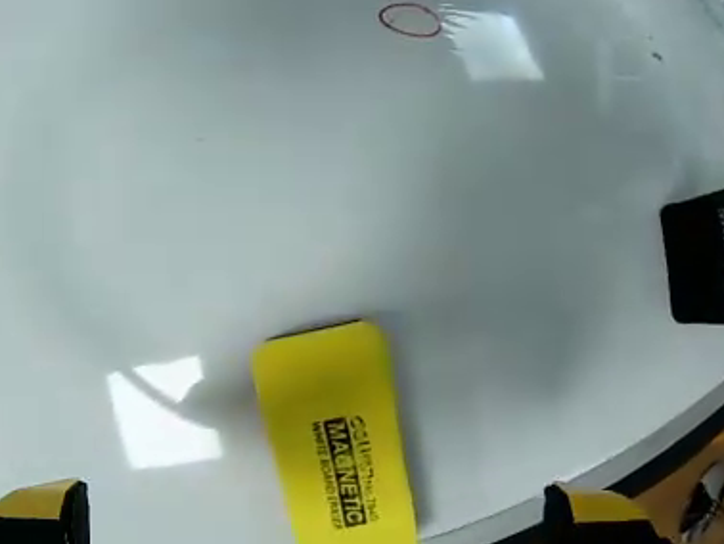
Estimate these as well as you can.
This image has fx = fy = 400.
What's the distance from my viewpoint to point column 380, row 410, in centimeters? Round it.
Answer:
roughly 14 cm
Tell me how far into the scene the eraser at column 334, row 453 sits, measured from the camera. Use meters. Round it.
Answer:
roughly 0.13 m
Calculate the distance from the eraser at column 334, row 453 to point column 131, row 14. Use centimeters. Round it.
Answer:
roughly 25 cm
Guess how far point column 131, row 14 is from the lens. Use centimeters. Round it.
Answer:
roughly 17 cm
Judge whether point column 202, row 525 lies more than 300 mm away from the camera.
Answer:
no
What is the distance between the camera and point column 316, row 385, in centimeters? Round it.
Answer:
roughly 14 cm
